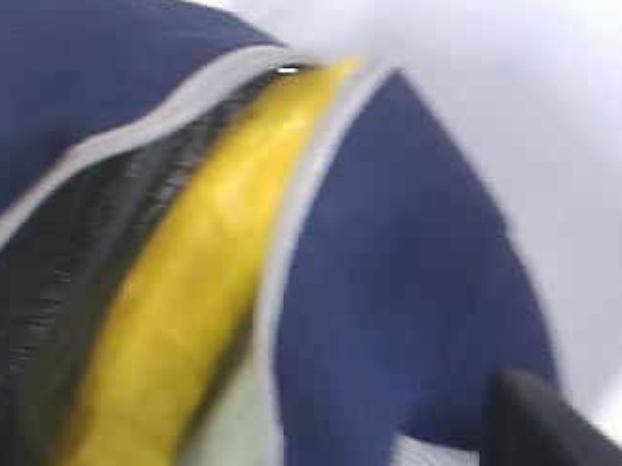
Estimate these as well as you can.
[request] Depth to the spot at pixel (x=527, y=179), please. Measure in cm. Digits only.
[reply] 37.1
[request] Could you estimate how far the spot at pixel (x=584, y=155) is from the camera (cm)? Digits only.
[reply] 36.4
[request] distance from camera to the spot at pixel (x=562, y=274) (cm)? Digits only.
[reply] 35.9
